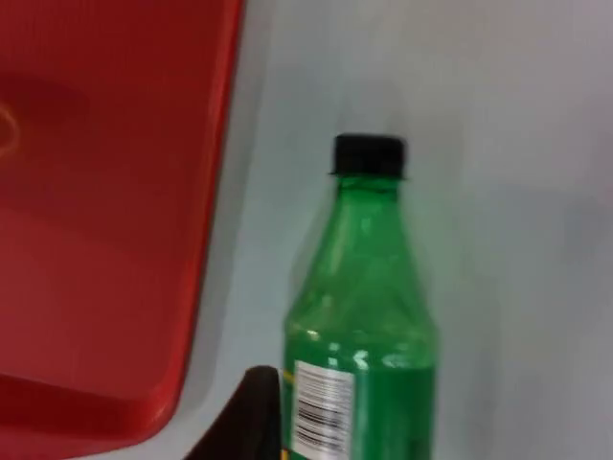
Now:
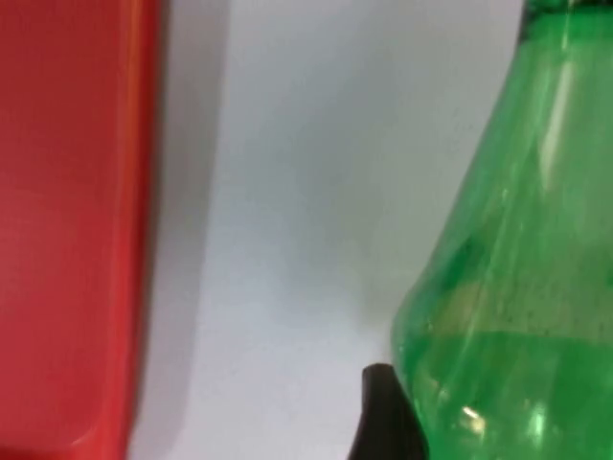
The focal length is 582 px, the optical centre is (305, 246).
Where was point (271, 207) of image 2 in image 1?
[265, 260]
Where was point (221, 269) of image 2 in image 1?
[235, 295]
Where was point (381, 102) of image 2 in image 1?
[324, 205]
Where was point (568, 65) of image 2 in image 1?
[417, 189]
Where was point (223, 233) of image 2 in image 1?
[238, 274]
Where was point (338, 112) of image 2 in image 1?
[302, 210]
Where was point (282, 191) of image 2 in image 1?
[271, 251]
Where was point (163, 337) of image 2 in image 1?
[199, 335]
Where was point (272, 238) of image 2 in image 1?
[265, 277]
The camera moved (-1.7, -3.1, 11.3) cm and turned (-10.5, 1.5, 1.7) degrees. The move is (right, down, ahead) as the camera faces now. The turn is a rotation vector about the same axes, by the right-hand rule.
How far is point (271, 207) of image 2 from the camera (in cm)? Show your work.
Match in image 1: (265, 260)
Lens distortion: small
Without the rotation = (265, 260) rotated by (10.5, -1.5, -1.7) degrees = (248, 154)
Disparity in y = 154 - 207 = -53 px
Pixels from centre = 154 - 246 = -92 px
Depth = (focal length * move down - pixels from centre * move ahead) / disparity = (582 * (-3.1) - (-92) * 11.3) / (-53) = (-1804.2 - (-1039.6)) / (-53) = -764.6 / (-53) = 14.4 cm
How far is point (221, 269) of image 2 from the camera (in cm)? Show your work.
Match in image 1: (235, 295)
Lens distortion: small
Without the rotation = (235, 295) rotated by (10.5, -1.5, -1.7) degrees = (219, 190)
Disparity in y = 190 - 269 = -79 px
Pixels from centre = 190 - 246 = -56 px
Depth = (focal length * move down - pixels from centre * move ahead) / disparity = (582 * (-3.1) - (-56) * 11.3) / (-79) = (-1804.2 - (-632.8)) / (-79) = -1171.4 / (-79) = 14.8 cm
